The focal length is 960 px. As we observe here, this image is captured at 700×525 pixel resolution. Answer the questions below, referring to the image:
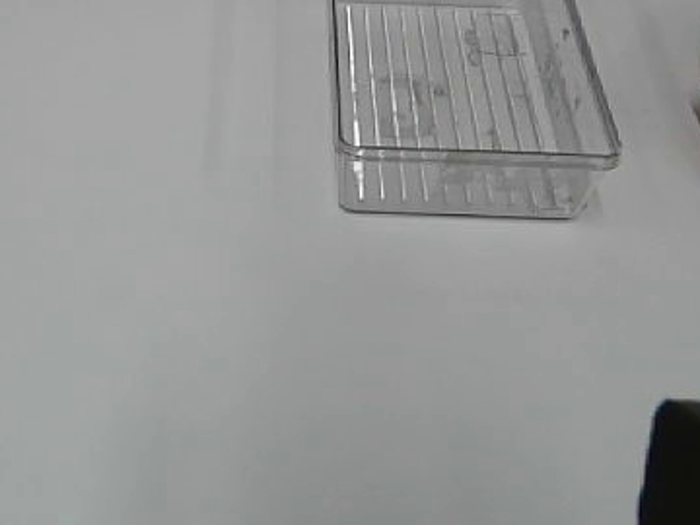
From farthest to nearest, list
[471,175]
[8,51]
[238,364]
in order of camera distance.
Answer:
[8,51] > [471,175] > [238,364]

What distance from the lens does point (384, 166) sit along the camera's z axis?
45.7 cm

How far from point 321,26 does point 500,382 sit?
25.4 cm

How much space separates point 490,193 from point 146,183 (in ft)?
0.56

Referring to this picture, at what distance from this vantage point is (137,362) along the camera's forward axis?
40.9cm

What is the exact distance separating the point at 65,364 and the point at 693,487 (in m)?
0.33

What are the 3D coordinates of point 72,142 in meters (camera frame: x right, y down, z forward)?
(-0.144, -0.062, 0.487)

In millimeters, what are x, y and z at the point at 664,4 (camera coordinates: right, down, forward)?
(193, -160, 614)

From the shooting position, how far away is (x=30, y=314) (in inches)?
16.46

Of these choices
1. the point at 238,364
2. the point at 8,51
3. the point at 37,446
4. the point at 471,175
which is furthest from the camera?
the point at 8,51

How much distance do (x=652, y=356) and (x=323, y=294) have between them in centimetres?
14.6

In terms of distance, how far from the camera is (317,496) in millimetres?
379

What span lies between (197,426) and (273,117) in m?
0.19

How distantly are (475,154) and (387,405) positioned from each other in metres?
0.12

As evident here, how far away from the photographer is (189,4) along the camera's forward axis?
56.9 centimetres

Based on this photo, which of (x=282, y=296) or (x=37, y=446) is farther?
(x=282, y=296)

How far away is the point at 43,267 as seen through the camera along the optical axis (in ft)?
1.43

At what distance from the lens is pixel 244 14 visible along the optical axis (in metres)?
0.57

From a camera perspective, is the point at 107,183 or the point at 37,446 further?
the point at 107,183

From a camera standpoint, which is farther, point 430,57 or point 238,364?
point 430,57

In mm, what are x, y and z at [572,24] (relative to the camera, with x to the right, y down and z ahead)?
(117, -126, 518)

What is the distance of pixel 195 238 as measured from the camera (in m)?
0.46

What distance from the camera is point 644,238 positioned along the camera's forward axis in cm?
48.7
